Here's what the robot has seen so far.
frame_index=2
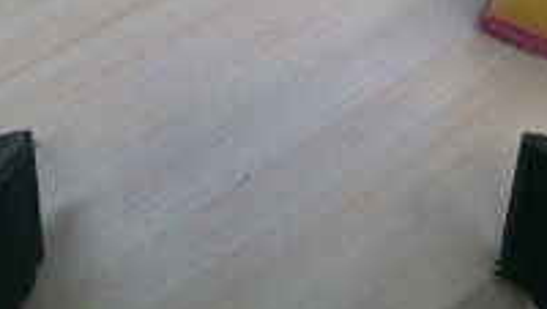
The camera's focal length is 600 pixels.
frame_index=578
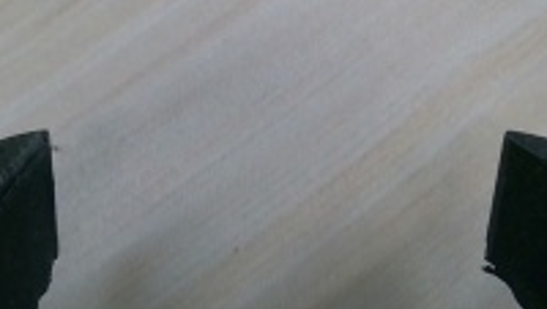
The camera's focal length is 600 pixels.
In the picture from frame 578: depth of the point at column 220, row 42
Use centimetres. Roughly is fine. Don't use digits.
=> fourteen centimetres
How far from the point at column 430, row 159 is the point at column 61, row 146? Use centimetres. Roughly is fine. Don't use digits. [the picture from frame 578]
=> eight centimetres
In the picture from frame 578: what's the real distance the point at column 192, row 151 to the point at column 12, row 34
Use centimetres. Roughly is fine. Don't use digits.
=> six centimetres
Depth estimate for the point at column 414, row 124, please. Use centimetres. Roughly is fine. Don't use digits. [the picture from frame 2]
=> twelve centimetres
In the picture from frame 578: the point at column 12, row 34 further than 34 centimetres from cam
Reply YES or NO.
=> NO
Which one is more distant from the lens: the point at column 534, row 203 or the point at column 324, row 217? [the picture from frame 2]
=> the point at column 324, row 217
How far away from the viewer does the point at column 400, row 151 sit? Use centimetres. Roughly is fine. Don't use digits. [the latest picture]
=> fourteen centimetres
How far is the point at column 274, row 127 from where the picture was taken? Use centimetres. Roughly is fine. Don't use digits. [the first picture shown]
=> twelve centimetres
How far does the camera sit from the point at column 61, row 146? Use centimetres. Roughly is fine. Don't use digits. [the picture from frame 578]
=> thirteen centimetres
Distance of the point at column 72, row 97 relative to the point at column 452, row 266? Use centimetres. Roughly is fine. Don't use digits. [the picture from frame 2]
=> eight centimetres
